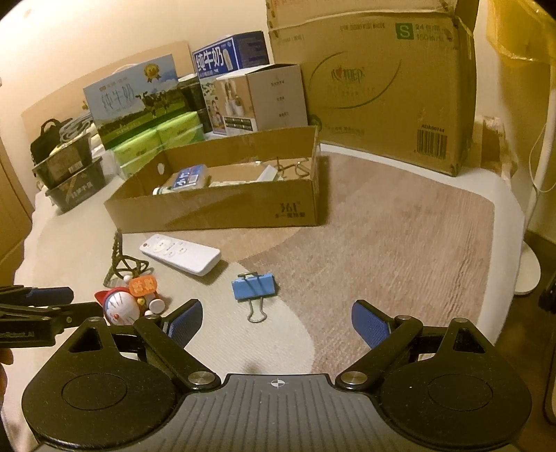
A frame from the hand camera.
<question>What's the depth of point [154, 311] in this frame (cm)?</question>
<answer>25 cm.</answer>
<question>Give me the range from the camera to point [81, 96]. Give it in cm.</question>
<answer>111 cm.</answer>
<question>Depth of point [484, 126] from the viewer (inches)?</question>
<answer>21 in.</answer>
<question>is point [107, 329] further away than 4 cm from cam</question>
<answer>Yes.</answer>
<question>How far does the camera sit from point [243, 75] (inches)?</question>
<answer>16 in.</answer>
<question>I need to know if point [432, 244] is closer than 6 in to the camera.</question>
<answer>No.</answer>
